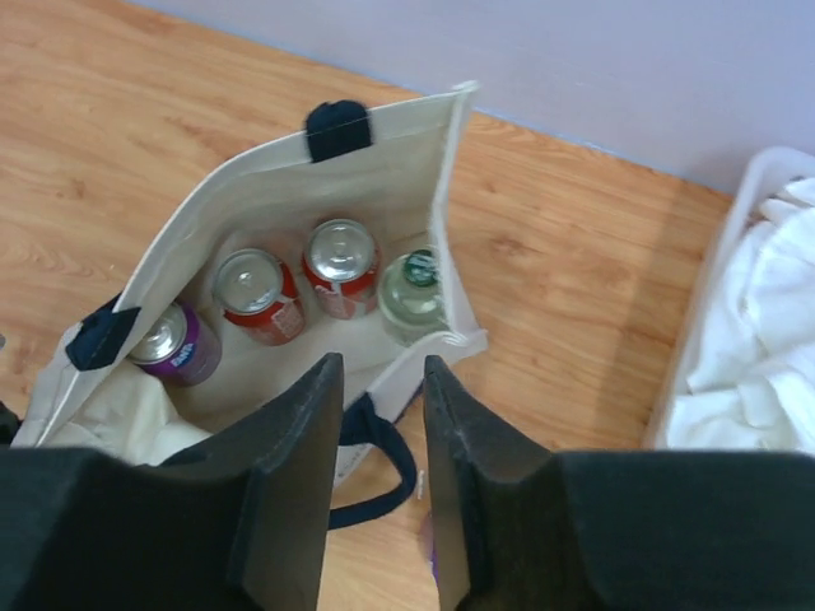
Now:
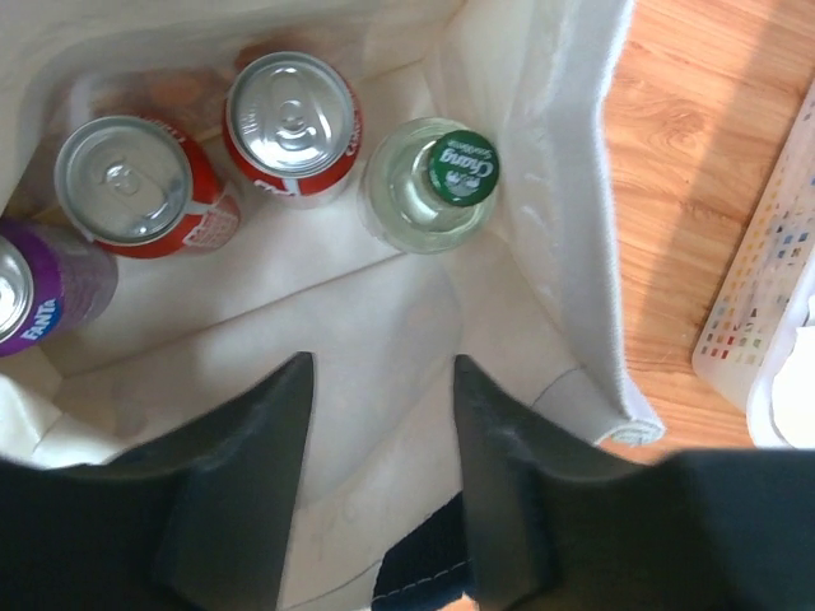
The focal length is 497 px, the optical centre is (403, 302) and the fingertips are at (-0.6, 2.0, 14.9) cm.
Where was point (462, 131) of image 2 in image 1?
[422, 250]
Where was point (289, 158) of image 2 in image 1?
[336, 273]
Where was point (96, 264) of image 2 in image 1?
[213, 341]
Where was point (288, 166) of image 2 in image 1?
[335, 276]
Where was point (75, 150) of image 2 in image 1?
[226, 265]
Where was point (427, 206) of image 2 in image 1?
[406, 292]
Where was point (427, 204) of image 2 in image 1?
[406, 290]
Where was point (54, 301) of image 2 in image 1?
[192, 344]
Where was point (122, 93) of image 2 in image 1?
[252, 241]
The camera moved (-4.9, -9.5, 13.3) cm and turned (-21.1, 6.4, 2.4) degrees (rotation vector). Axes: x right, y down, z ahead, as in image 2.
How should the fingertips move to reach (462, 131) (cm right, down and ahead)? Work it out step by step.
Same point in image 1: (422, 250)
Lens distortion: small
Corrected for the turn = (422, 250) rotated by (21.1, -6.4, -2.4) degrees = (358, 48)
Parallax in x = 358 - 462 = -104 px
Pixels from centre = 358 - 403 = -45 px
Depth = (focal length * move right - pixels from centre * move ahead) / parallax = (497 * (-4.9) - (-45) * 13.3) / (-104) = (-2435.3 - (-598.5)) / (-104) = -1836.8 / (-104) = 17.7 cm
Right of the camera = (x - centre x) * depth / focal length = (462 - 403) * 17.7 / 497 = 2.1 cm
Down from the camera = (y - centre y) * depth / focal length = (131 - 302) * 17.7 / 497 = -6.1 cm
Offset = (right, down, depth) - fingertips = (2.1, -6.1, 17.7) - (-0.6, 2.0, 14.9) = (2.7, -8.1, 2.8) cm
Would closing now pinch that exact spot? no
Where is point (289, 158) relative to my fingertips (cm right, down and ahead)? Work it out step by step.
Same point in image 1: (336, 273)
Lens distortion: small
Corrected for the turn = (336, 273) rotated by (21.1, -6.4, -2.4) degrees = (263, 78)
Parallax in y = 78 - 158 = -80 px
Pixels from centre = 78 - 302 = -224 px
Depth = (focal length * move down - pixels from centre * move ahead) / parallax = (497 * (-9.5) - (-224) * 13.3) / (-80) = (-4721.5 - (-2979.2)) / (-80) = -1742.3 / (-80) = 21.8 cm
Right of the camera = (x - centre x) * depth / focal length = (289 - 403) * 21.8 / 497 = -5.0 cm
Down from the camera = (y - centre y) * depth / focal length = (158 - 302) * 21.8 / 497 = -6.3 cm
Offset = (right, down, depth) - fingertips = (-5.0, -6.3, 21.8) - (-0.6, 2.0, 14.9) = (-4.4, -8.3, 6.9) cm
Would closing now pinch that exact spot? no
